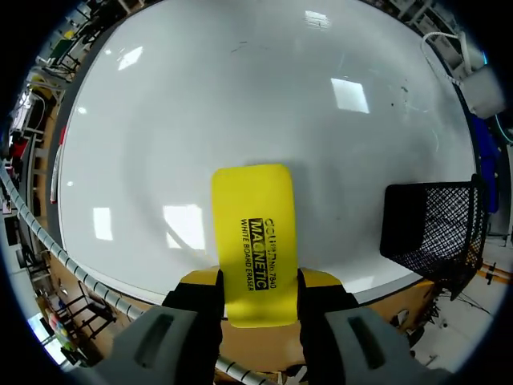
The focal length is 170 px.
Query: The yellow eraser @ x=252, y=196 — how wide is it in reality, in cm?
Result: approx. 4.5cm
